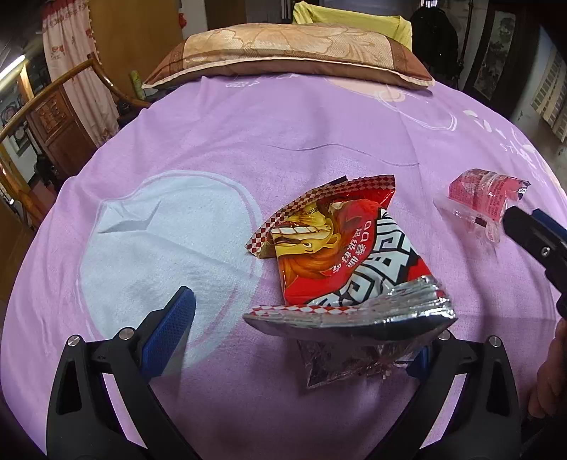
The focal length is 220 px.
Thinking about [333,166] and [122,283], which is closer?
[122,283]

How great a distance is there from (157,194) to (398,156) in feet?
0.711

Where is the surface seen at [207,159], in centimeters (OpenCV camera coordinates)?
(-6.8, -6.0, 17.9)

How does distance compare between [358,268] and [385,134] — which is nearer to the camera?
[358,268]

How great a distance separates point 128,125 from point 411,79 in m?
0.501

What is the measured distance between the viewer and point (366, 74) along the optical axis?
31.2cm

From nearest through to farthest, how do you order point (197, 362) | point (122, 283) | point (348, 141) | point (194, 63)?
point (197, 362) → point (122, 283) → point (348, 141) → point (194, 63)

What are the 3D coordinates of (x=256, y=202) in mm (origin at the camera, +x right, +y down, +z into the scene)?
(-19, -17, 150)

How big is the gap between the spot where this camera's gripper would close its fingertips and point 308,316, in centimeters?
7.3

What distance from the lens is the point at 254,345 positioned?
0.319ft

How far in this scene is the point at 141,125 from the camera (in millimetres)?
228

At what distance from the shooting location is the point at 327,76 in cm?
32.3

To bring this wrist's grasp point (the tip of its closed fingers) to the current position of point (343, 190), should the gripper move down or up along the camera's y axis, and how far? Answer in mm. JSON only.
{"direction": "up", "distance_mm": 55}

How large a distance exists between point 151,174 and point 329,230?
0.165 m

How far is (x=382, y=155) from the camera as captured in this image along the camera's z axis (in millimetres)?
180

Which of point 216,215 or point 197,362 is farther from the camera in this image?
point 216,215

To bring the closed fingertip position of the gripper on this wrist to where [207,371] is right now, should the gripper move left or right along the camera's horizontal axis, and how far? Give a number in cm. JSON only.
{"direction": "left", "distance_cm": 3.9}

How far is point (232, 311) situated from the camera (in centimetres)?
10.7

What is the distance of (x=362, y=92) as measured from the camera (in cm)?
28.2

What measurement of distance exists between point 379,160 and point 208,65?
34.4 centimetres

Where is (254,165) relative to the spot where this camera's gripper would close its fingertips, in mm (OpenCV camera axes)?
(-24, -86, 42)

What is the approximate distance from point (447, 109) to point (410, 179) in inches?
11.94

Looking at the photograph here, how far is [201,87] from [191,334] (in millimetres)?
345

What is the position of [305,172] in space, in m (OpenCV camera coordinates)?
(0.016, -0.043, 0.165)

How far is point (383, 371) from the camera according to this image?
85 millimetres

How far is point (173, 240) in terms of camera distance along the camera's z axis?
0.433 feet

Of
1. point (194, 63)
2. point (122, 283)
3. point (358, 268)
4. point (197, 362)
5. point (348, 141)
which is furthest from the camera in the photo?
point (194, 63)
